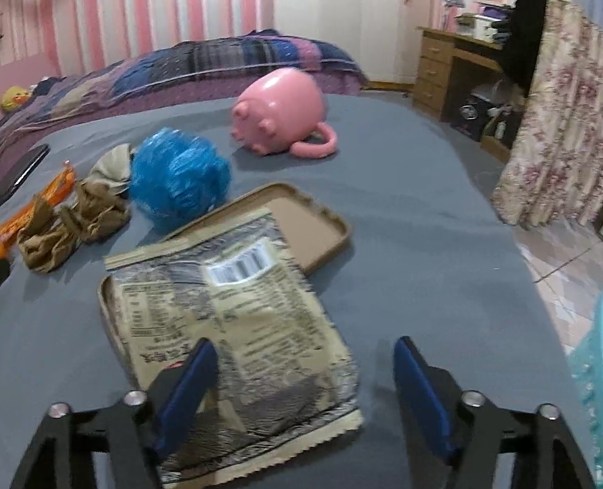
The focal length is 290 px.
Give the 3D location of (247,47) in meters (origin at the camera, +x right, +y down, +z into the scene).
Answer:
(-0.218, -0.816, 0.987)

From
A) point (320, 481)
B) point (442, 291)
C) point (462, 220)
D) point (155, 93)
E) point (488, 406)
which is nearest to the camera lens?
point (488, 406)

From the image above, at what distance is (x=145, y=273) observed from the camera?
0.440 ft

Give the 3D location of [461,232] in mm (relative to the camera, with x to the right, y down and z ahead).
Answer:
(113, -10, 186)

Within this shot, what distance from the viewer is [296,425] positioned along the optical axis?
0.093 metres

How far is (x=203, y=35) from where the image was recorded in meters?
2.229

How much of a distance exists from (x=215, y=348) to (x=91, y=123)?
531 millimetres

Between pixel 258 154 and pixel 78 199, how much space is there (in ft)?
0.536

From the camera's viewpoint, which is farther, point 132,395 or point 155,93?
point 155,93

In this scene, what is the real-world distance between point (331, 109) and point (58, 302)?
35.4 cm

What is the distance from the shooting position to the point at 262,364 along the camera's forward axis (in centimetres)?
10.8

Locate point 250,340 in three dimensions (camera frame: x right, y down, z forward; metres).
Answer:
(-0.021, 0.039, 0.115)

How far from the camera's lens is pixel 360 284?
6.12 inches

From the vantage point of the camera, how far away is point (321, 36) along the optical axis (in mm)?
2066

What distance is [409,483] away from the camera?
0.080m

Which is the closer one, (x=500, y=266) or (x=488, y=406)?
(x=488, y=406)

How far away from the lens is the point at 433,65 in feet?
5.834

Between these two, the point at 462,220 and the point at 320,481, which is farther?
the point at 462,220

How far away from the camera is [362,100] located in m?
0.386

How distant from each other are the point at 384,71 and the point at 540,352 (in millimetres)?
2970

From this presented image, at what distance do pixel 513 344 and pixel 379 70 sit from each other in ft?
9.640

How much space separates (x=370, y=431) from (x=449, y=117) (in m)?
2.365

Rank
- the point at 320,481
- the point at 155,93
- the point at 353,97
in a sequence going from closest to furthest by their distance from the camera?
the point at 320,481, the point at 353,97, the point at 155,93
